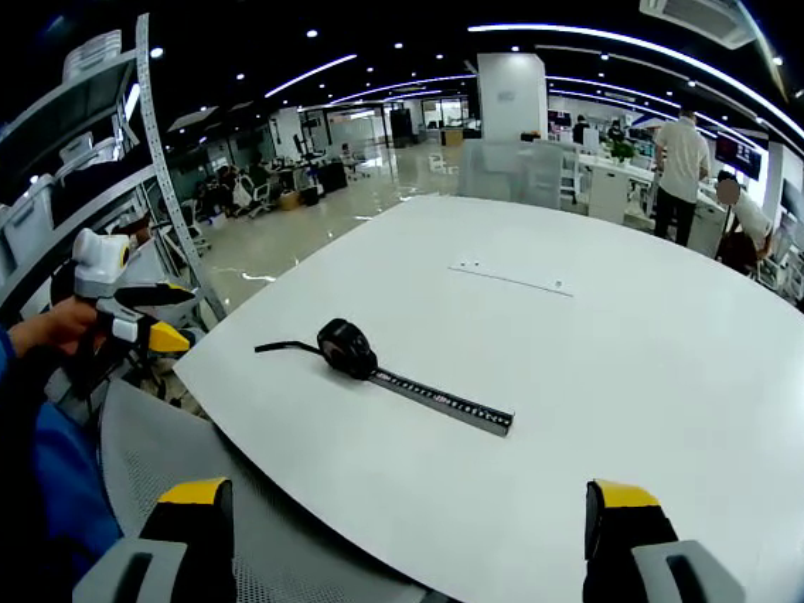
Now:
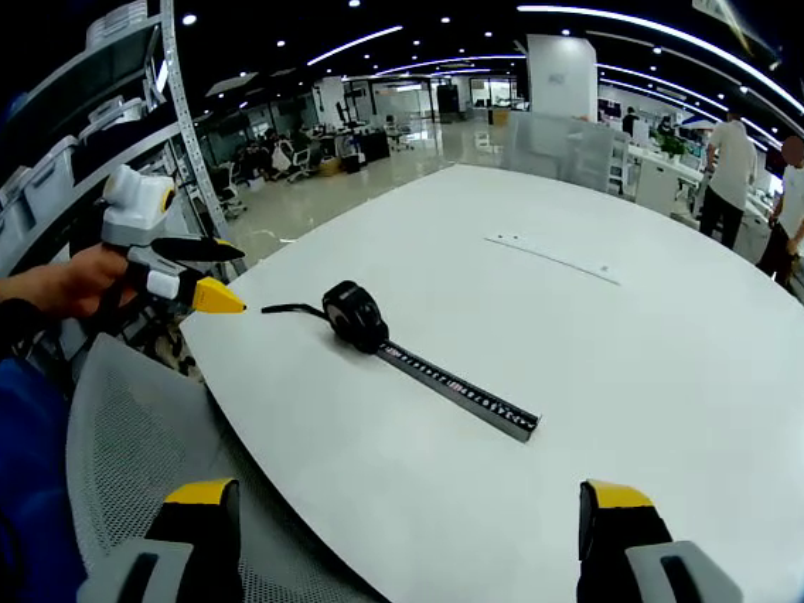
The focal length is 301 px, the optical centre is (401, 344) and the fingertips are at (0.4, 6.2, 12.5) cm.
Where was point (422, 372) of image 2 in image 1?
[411, 391]
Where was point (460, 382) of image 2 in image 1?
[444, 395]
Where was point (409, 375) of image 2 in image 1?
[400, 394]
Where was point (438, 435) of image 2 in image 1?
[431, 440]
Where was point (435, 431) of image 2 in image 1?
[428, 437]
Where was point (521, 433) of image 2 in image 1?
[500, 430]
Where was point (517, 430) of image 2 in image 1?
[496, 428]
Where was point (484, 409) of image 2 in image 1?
[467, 415]
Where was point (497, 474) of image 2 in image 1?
[485, 466]
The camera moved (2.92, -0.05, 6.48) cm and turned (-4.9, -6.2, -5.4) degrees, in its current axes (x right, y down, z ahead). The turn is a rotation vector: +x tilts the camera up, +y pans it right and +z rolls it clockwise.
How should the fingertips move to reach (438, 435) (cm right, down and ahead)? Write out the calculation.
Match in image 1: (431, 440)
Lens distortion: too large to triangulate
Estimated depth ≈ 31.0 cm
Right of the camera ≈ 3.9 cm
Down from the camera ≈ 9.8 cm
From the fingertips = (right, down, depth) - fingertips = (3.9, 9.8, 31.0) - (0.4, 6.2, 12.5) = (3.5, 3.6, 18.5) cm
If I closed now, would that point be between the fingertips? no
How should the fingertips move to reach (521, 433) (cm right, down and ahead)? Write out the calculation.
Match in image 1: (500, 430)
Lens distortion: small
Corrected for the turn = (500, 430) rotated by (4.9, 6.2, 5.4) degrees = (527, 416)
Parallax in y = 416 - 433 = -17 px
Pixels from centre = 416 - 344 = 72 px
Depth = (focal length · move down - pixels from centre · move ahead) / parallax = (301 · (-0.05) - 72 · 6.48) / (-17) = (-15.05 - 466.56) / (-17) = -481.61 / (-17) = 28.3 cm
Right of the camera ≈ 12.4 cm
Down from the camera ≈ 9.3 cm
From the fingertips = (right, down, depth) - fingertips = (12.4, 9.3, 28.3) - (0.4, 6.2, 12.5) = (12.0, 3.1, 15.8) cm
If I closed now, would that point be between the fingertips? no
